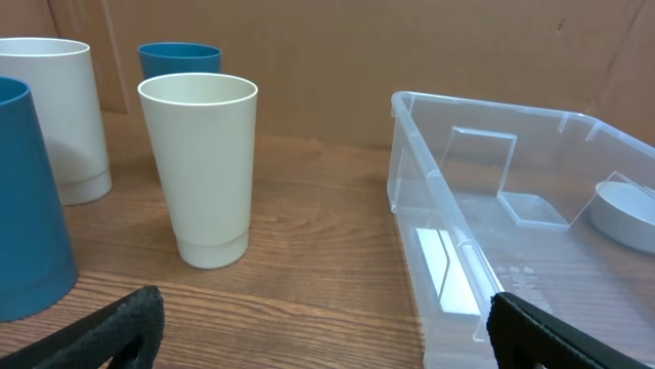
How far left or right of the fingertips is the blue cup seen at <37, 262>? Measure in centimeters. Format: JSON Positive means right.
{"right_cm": -22.0}
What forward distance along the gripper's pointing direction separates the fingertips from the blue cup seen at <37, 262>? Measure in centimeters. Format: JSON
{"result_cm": 12.6}
